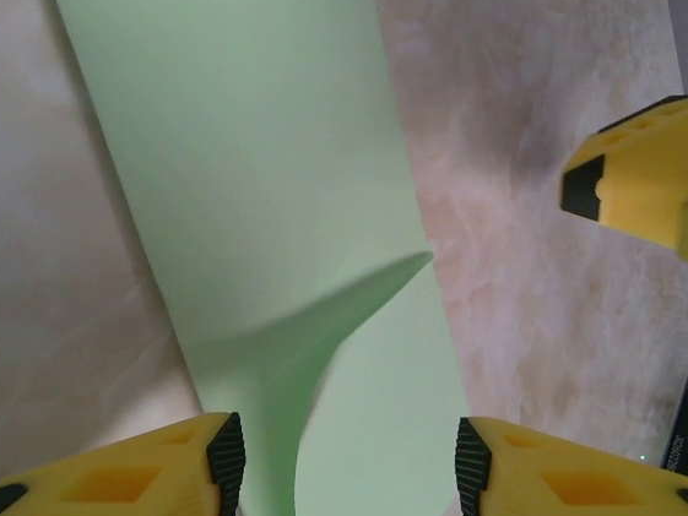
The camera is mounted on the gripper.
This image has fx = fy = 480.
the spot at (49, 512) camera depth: 5.8 centimeters
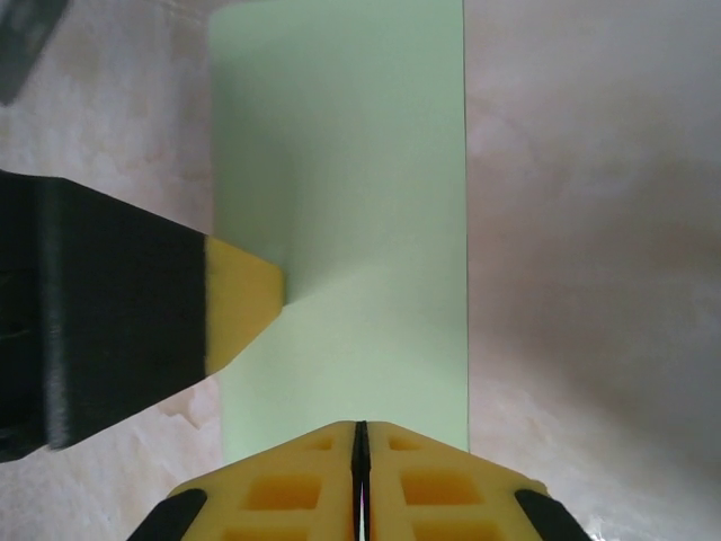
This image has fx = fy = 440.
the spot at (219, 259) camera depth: 11.2 centimeters
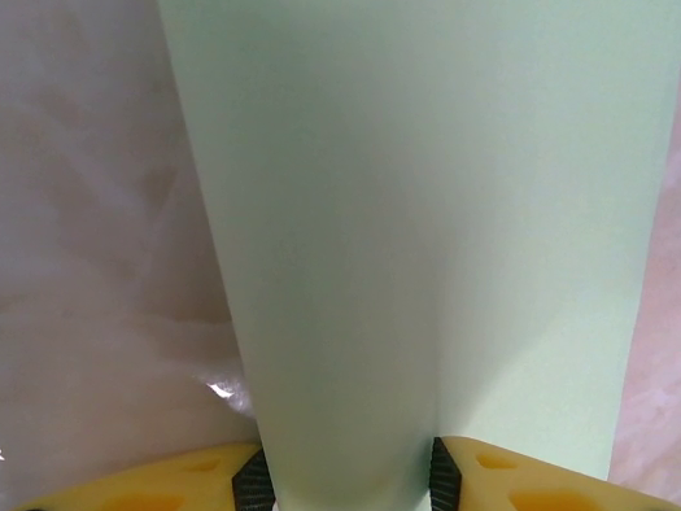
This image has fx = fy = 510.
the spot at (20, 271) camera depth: 6.4 centimeters
